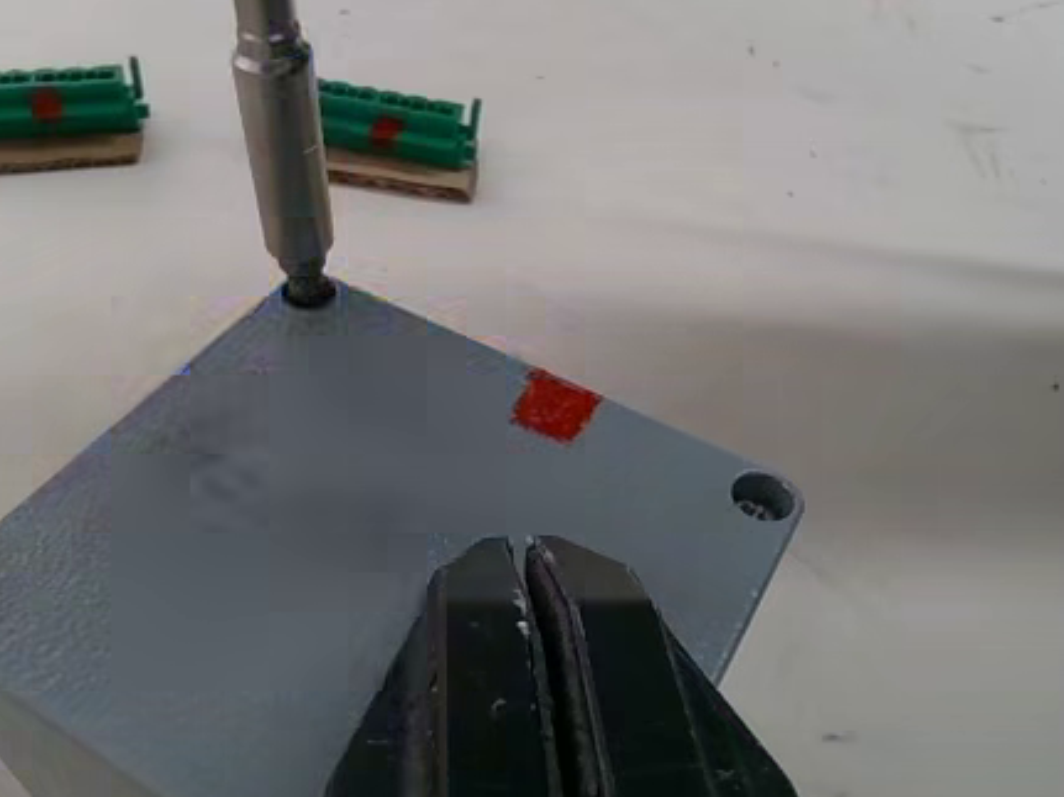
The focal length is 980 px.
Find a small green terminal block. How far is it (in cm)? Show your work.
Location: (369, 122)
Opposite edges: (392, 157), (401, 93)
Size in pixels = √((401 − 392)² + (157 − 93)²) = 65 px
Real size ≈ 1.5 cm
Depth = focal length × real size ÷ size in pixels = 980 × 1.5 ÷ 65 = 22.6 cm
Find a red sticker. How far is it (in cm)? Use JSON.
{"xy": [556, 408], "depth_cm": 11.9}
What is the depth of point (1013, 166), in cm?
26.6
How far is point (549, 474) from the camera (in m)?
0.113
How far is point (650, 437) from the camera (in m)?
0.117
